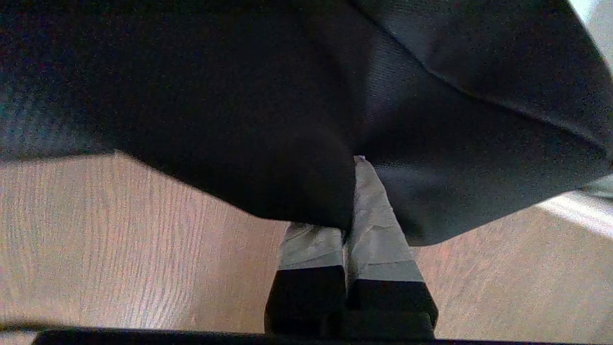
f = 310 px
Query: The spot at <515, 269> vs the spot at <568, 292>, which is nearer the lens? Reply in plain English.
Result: The spot at <515, 269>, it seems.
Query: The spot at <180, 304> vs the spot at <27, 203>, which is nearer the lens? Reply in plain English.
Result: The spot at <27, 203>, it seems.
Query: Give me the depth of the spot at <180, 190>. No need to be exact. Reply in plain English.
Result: The depth is 14 inches.
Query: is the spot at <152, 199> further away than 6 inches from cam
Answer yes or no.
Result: Yes.
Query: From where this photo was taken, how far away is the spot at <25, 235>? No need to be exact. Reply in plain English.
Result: It's about 12 inches away.
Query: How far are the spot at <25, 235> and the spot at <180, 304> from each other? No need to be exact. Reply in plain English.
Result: Estimated: 7 inches.
